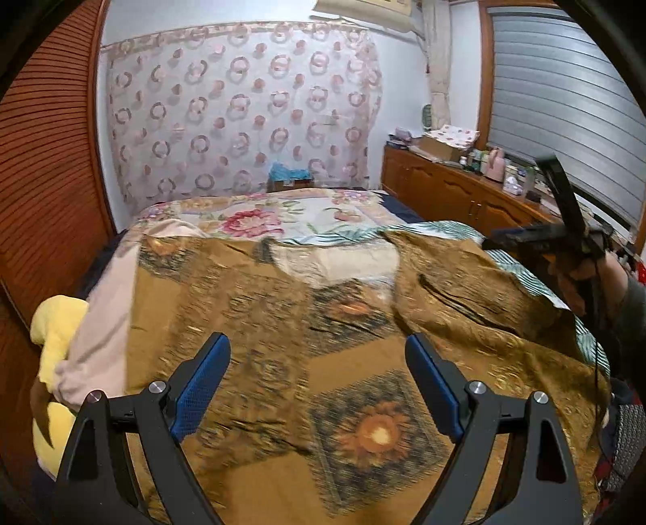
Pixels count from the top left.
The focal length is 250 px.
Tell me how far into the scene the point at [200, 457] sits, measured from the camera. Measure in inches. 4.8 in
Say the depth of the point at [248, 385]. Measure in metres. 0.176 m
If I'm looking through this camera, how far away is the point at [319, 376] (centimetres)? 19.5 cm
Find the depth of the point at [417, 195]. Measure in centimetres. 174.0 cm
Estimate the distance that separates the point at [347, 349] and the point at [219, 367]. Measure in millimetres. 142 mm
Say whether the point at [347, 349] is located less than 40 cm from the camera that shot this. yes
